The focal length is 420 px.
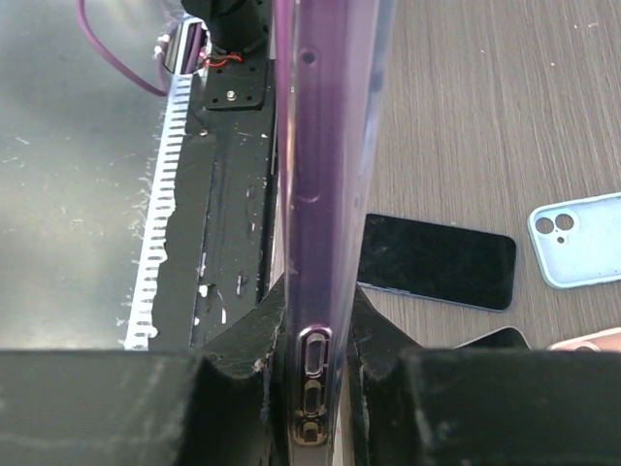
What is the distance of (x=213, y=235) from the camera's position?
0.43 metres

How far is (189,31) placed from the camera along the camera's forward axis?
531mm

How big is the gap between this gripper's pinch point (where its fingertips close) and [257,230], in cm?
28.4

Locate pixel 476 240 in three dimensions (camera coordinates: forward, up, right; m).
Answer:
(0.377, -0.007, 0.152)

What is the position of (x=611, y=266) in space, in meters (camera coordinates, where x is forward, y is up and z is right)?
(0.352, -0.029, 0.263)

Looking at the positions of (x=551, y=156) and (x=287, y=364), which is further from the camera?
(x=551, y=156)

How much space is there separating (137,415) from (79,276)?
1.542 ft

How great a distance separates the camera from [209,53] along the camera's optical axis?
505mm

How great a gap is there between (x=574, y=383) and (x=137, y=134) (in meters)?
0.52

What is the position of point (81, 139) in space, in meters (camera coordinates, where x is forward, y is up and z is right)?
(0.503, 0.110, -0.269)

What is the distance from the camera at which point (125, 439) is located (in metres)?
0.03

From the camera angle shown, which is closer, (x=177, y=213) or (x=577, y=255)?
(x=577, y=255)

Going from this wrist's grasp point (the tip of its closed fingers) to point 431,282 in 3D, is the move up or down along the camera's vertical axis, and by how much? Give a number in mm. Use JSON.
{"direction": "down", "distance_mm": 27}

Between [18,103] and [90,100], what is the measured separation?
10.1cm

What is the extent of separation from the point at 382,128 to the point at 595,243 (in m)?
0.23

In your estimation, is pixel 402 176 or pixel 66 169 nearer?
pixel 402 176

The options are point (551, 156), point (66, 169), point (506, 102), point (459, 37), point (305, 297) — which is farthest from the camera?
point (66, 169)

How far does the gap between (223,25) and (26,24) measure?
333 mm

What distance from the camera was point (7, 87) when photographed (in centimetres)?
55.3

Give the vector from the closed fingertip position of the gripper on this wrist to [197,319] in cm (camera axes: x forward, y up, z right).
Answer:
(25.6, -6.6, -11.1)

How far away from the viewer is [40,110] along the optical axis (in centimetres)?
53.0

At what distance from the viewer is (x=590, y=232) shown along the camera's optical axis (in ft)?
1.20

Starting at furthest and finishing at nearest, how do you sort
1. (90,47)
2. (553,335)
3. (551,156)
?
(90,47), (551,156), (553,335)

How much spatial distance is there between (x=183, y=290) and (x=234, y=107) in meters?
0.21

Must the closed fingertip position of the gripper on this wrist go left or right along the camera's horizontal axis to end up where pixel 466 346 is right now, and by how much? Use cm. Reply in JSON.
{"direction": "right", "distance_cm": 13.0}

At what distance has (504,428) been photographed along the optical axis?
0.099 ft

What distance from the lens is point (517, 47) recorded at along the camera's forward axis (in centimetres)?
44.3
